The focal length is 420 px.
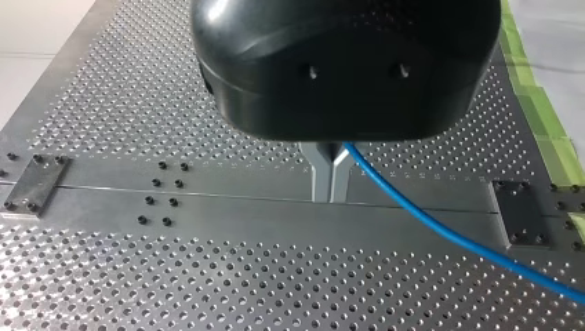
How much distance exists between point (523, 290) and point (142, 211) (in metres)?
0.458

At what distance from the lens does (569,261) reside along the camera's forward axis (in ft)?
1.612

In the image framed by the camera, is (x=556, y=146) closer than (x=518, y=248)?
No

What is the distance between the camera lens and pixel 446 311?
45.2 cm

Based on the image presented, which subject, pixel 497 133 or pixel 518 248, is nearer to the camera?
pixel 518 248

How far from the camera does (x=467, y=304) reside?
0.457 metres

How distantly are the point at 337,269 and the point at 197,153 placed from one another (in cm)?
25.9

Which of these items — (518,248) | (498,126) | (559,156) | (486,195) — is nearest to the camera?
(518,248)

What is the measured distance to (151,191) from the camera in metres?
0.550

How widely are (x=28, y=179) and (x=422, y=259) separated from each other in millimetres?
512

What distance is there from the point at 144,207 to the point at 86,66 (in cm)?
33.7

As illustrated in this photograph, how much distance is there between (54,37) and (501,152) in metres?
0.812

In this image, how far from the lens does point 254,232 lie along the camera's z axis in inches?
20.18

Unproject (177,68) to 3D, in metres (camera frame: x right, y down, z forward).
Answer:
(-0.206, -0.189, 0.721)

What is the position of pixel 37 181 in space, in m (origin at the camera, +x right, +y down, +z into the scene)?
(-0.340, 0.004, 0.552)

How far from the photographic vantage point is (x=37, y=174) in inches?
21.99

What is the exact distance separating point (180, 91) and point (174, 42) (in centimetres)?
14.4

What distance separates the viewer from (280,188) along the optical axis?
556 mm

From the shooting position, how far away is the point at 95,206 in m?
0.533

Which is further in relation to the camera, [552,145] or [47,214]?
[552,145]

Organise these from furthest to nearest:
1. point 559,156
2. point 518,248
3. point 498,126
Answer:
point 498,126, point 559,156, point 518,248

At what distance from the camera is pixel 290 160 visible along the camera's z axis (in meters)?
0.588

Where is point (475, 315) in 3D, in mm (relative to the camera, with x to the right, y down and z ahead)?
(190, 146, 449)
